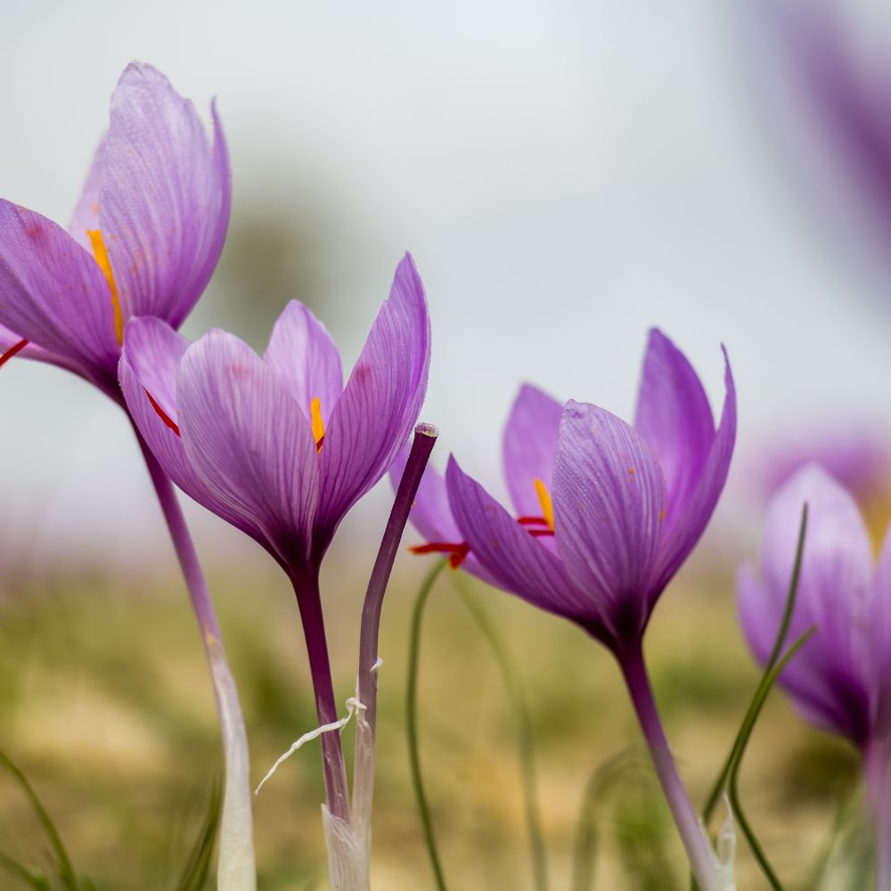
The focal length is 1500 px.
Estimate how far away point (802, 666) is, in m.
0.240
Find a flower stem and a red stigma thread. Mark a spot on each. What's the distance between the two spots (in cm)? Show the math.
Flower stem: pixel (374, 626), depth ≈ 19.2 cm
Red stigma thread: pixel (444, 549), depth ≈ 20.8 cm
Gap across the image ≈ 1.2 cm
Depth gap = 20.8 - 19.2 = 1.6 cm
Total distance = √(gap across the image² + depth gap²) = √(1.2² + 1.6²) = 2.0 cm
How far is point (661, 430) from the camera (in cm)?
21.8
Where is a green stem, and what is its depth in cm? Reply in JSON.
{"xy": [769, 666], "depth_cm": 22.1}
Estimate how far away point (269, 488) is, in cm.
18.9
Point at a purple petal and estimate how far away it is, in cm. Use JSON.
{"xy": [376, 401], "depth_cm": 18.6}
